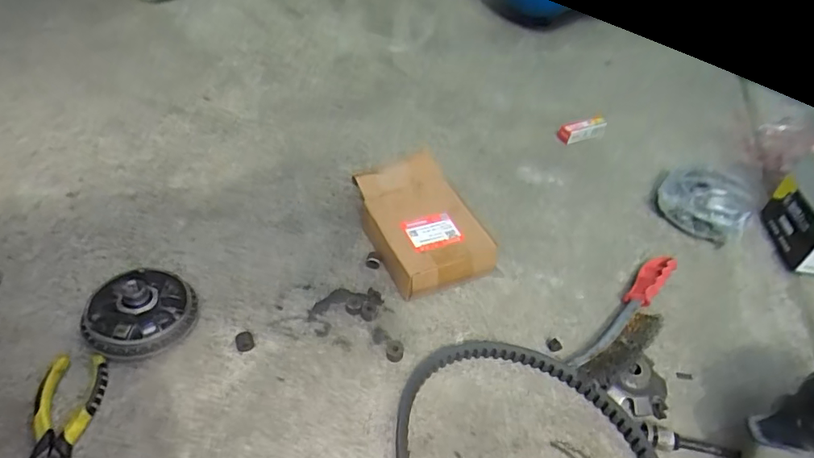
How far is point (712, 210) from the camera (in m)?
0.709
